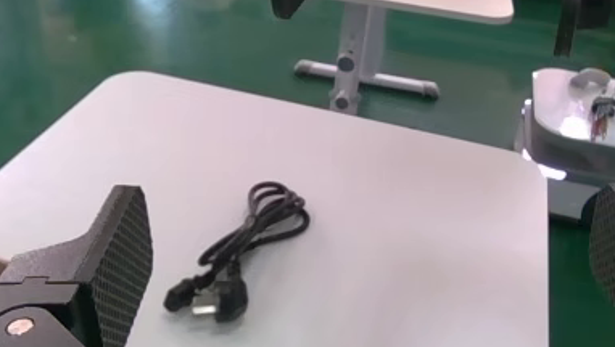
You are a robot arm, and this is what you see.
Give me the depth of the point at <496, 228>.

76.9 cm

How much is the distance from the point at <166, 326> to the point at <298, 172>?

27.2 cm

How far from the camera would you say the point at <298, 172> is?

83.0 cm

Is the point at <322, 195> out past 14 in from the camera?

yes

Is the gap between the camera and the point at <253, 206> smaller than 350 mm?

no

